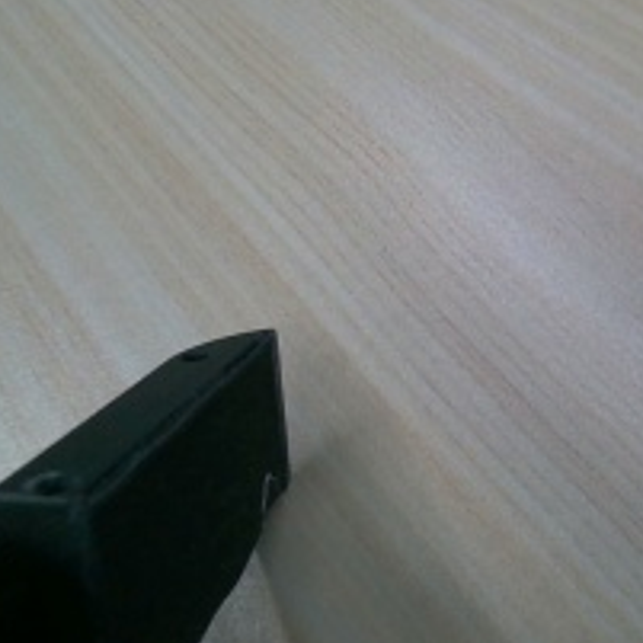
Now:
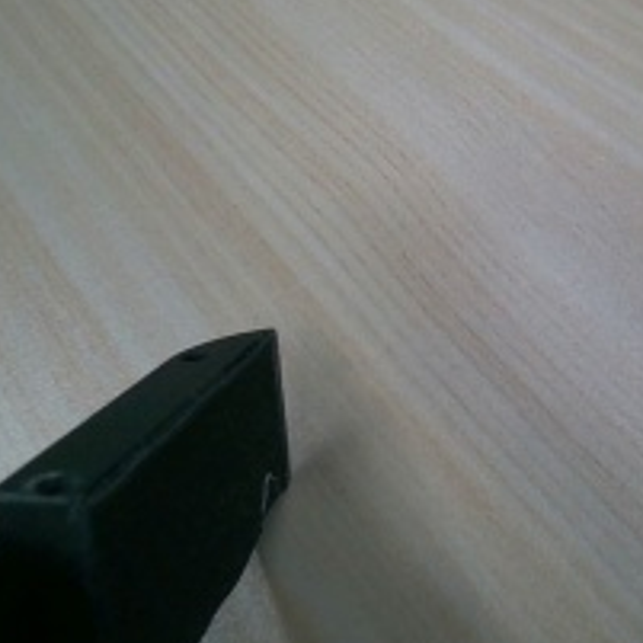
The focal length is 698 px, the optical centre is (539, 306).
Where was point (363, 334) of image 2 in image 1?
[344, 329]
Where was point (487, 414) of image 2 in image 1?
[468, 407]
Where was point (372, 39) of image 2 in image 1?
[354, 37]
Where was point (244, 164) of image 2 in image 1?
[226, 162]
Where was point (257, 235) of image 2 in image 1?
[238, 231]
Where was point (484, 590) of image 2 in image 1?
[464, 581]
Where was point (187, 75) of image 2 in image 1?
[168, 73]
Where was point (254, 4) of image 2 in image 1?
[236, 3]
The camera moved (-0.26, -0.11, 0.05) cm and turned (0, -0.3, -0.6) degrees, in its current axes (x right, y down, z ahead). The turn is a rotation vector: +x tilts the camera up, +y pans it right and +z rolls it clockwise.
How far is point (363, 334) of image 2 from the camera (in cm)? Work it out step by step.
In image 1: (344, 329)
Lens distortion: small
Without the rotation = (344, 329) rotated by (0, 0.3, 0.6) degrees = (348, 327)
Parallax in x = 348 − 363 = -15 px
Pixels from centre = 348 − 539 = -191 px
Depth = (focal length × move right − pixels from centre × move ahead) ÷ parallax = (698 × (-0.26) − (-191) × 0.05) ÷ (-15) = (-181.48 − (-9.55)) ÷ (-15) = -171.93 ÷ (-15) = 11.5 cm
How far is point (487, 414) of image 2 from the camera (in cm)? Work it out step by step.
In image 1: (468, 407)
Lens distortion: small
Without the rotation = (468, 407) rotated by (0, 0.3, 0.6) degrees = (471, 406)
Parallax in x = 471 − 487 = -16 px
Pixels from centre = 471 − 539 = -68 px
Depth = (focal length × move right − pixels from centre × move ahead) ÷ parallax = (698 × (-0.26) − (-68) × 0.05) ÷ (-16) = (-181.48 − (-3.4)) ÷ (-16) = -178.08 ÷ (-16) = 11.1 cm
